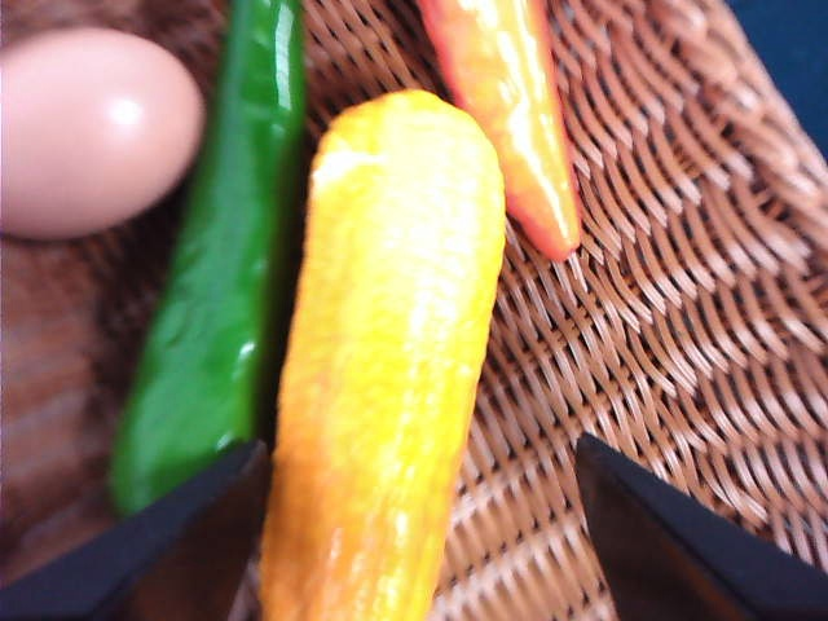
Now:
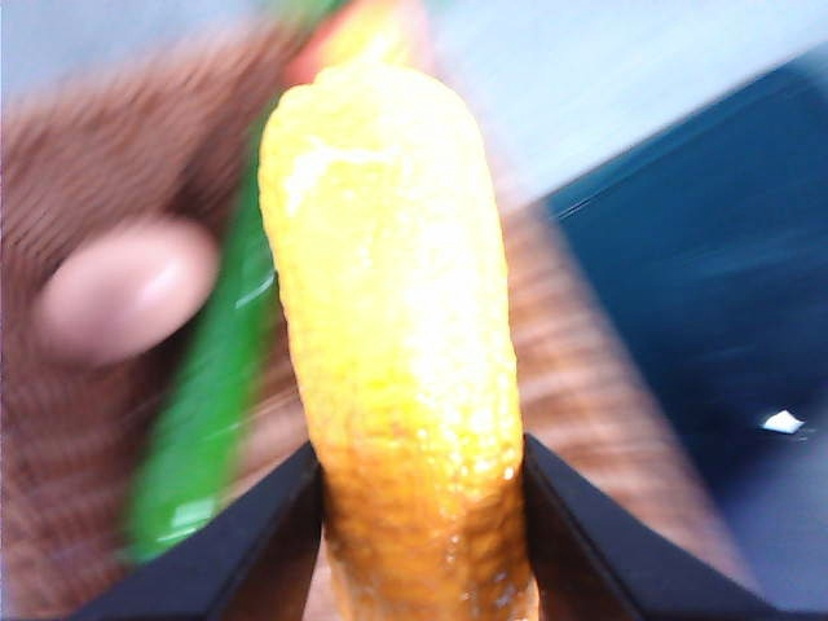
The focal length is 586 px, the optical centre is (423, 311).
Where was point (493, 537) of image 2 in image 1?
moved
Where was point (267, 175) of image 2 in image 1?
moved
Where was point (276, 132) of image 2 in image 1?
moved
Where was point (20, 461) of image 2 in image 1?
out of view
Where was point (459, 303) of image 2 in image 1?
moved
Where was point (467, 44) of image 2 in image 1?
out of view
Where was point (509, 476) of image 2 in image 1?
moved
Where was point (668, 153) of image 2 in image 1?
out of view
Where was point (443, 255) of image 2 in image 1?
moved
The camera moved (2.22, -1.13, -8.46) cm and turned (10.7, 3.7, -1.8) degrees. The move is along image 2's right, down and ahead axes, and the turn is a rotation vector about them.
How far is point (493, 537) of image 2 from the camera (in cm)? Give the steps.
Match in image 1: it moved, so can't triangulate
Depth ~ 9.4 cm
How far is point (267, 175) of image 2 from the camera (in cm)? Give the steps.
Match in image 1: it moved, so can't triangulate
Depth ~ 10.2 cm
